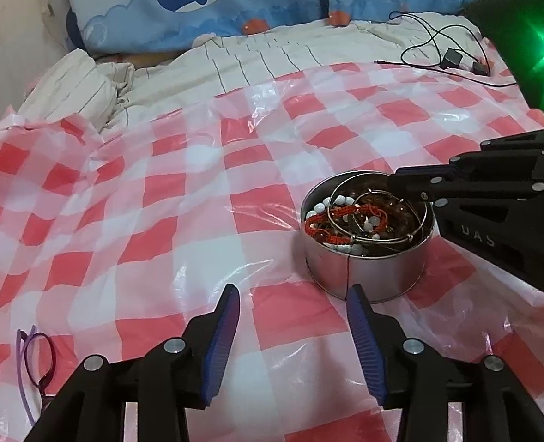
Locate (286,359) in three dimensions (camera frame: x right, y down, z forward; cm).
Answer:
(0.8, 8.3, 15.8)

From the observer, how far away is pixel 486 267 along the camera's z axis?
17.1 cm

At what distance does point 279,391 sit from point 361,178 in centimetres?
17.5

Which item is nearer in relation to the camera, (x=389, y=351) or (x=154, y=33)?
(x=389, y=351)

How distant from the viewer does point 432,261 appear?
0.657 feet

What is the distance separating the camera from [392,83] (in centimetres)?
43.3

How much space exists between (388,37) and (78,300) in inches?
33.31

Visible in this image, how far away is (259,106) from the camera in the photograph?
44.0 centimetres

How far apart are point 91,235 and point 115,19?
718mm

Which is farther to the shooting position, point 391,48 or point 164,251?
point 391,48

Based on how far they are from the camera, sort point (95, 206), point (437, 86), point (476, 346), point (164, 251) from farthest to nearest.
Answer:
1. point (437, 86)
2. point (95, 206)
3. point (164, 251)
4. point (476, 346)

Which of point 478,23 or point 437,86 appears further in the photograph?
point 478,23

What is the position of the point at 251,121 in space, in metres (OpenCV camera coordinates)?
(-0.034, -0.159, 0.436)

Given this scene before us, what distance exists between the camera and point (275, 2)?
77.3 centimetres

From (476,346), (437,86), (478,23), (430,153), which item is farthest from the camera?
(478,23)

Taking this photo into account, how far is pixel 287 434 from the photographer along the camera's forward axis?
0.429 feet

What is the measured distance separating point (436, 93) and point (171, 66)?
65.8 cm

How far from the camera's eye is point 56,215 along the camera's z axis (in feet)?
1.147

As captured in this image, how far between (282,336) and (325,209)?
0.099 m

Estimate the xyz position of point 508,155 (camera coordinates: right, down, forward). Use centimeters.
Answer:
(13.3, -3.7, 11.7)

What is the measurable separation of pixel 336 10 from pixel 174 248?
83.8cm

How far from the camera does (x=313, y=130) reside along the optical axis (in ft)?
1.221

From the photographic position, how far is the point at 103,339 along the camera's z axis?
0.182 metres
